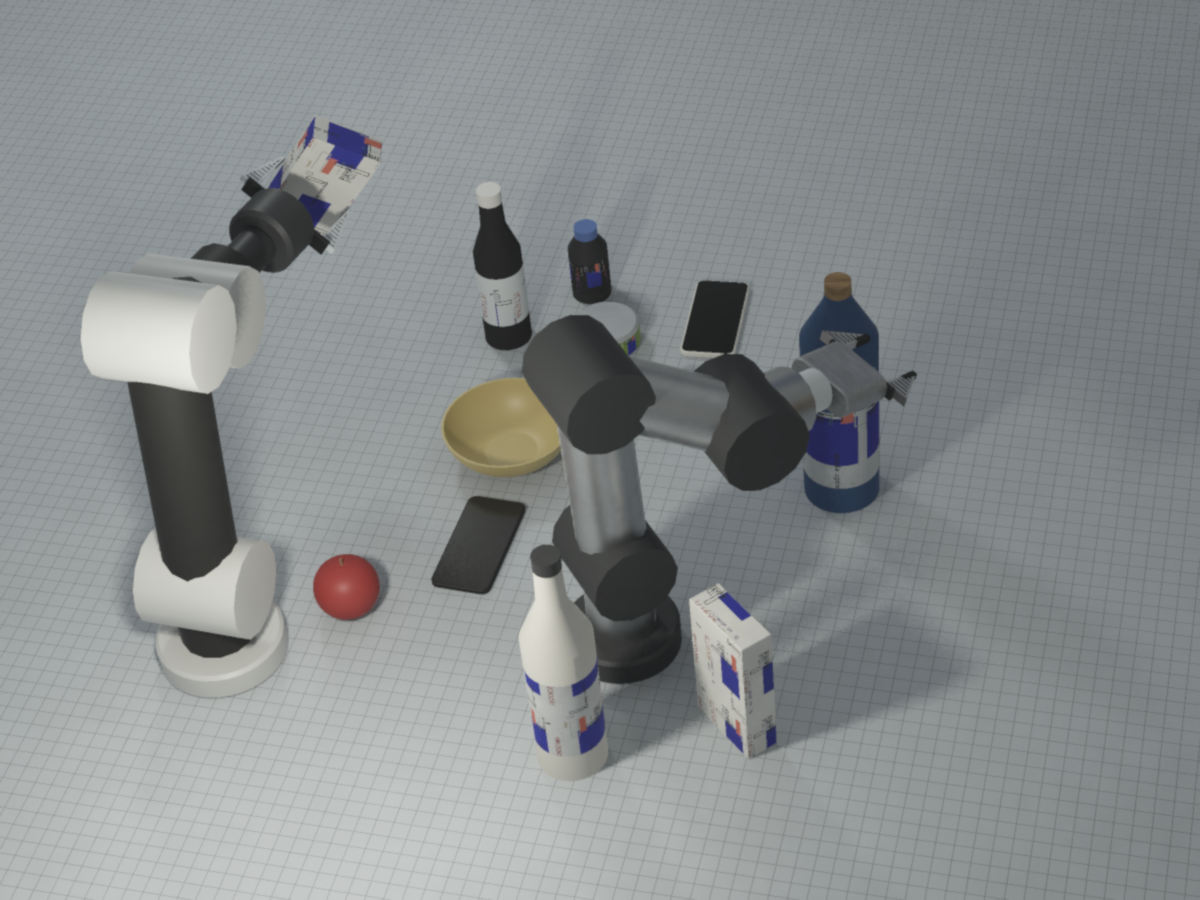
1. If I'm looking through this camera, how far away is the bottle at [562, 676]?
2.47 metres
2. Across, is the bottle at [562, 676] bigger than 0.041 metres? Write 1 for yes and 0 for no.
1
3. For the log: distance between the phone at [478, 545] and the bottle at [562, 676]?
0.40 metres
